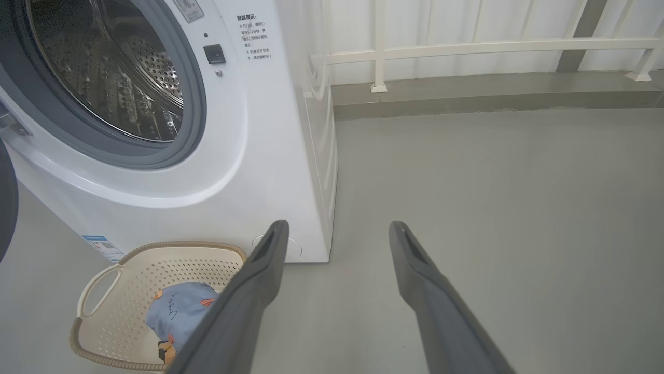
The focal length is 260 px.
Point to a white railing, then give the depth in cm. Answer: (x=467, y=49), 104.5 cm
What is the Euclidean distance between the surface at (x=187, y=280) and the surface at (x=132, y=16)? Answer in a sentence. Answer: They're about 64.0 cm apart.
